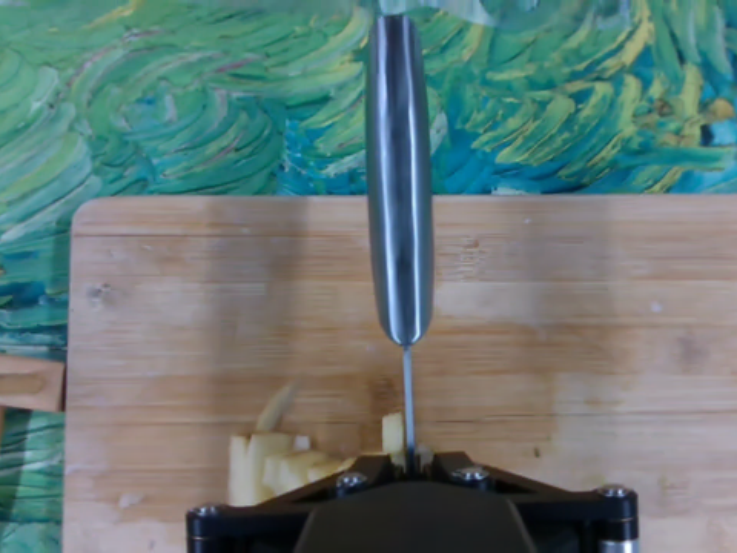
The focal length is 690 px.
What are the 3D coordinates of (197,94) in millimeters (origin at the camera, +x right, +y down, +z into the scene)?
(-79, -84, 330)

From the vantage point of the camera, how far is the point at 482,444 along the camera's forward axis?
0.292 meters

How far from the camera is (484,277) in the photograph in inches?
11.79

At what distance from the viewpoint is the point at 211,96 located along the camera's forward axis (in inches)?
12.99

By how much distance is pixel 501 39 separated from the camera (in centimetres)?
32.2

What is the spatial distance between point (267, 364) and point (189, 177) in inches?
3.77

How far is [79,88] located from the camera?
33.3 centimetres

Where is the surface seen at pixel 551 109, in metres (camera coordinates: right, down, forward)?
(0.085, -0.077, 0.318)

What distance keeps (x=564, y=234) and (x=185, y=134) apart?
179mm

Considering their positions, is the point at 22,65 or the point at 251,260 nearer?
the point at 251,260

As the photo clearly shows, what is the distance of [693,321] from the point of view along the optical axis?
29.2 centimetres

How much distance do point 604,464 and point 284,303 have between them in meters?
0.153

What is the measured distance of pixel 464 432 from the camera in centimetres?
29.3

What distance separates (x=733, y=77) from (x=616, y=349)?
140mm

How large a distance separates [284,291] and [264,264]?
14 mm

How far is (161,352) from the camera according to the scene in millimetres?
305

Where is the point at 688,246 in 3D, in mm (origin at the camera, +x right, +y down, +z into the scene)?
(140, -13, 295)

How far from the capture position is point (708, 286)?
0.293 m

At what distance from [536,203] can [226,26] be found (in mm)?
166

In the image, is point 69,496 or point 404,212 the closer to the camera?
point 404,212

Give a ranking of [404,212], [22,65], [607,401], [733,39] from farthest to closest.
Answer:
1. [22,65]
2. [733,39]
3. [607,401]
4. [404,212]

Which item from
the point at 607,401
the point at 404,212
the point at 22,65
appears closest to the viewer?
the point at 404,212
